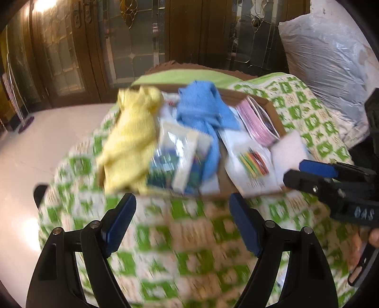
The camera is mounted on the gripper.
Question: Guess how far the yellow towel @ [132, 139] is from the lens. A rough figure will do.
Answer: About 157 mm

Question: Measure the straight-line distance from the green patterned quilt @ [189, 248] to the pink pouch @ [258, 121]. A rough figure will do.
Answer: About 215 mm

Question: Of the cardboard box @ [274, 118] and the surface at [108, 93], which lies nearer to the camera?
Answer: The cardboard box @ [274, 118]

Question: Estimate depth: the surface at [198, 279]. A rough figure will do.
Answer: About 127 mm

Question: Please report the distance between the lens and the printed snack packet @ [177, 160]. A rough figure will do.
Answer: About 172 mm

